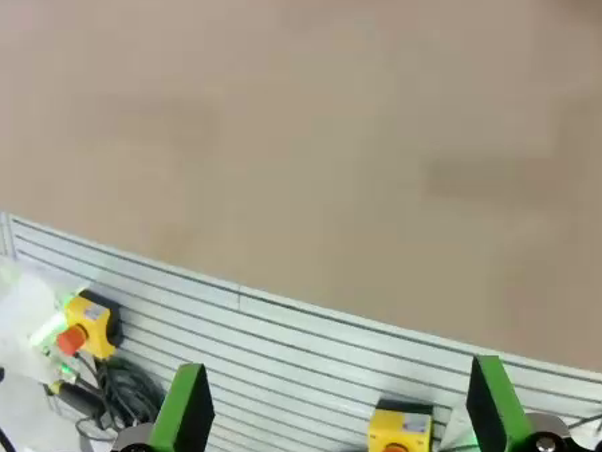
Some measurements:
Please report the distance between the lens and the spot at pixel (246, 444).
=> 74.3 cm
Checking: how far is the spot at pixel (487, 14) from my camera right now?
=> 27.2 cm
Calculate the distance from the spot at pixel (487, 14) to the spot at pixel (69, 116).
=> 38.0 cm
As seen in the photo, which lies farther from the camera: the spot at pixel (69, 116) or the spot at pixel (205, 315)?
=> The spot at pixel (205, 315)
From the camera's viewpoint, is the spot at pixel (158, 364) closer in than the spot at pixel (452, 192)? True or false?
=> False
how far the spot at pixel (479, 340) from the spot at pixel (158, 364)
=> 54.8 cm
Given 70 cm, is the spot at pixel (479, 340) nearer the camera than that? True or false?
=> True
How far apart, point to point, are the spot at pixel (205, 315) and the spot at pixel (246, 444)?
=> 25.1 cm
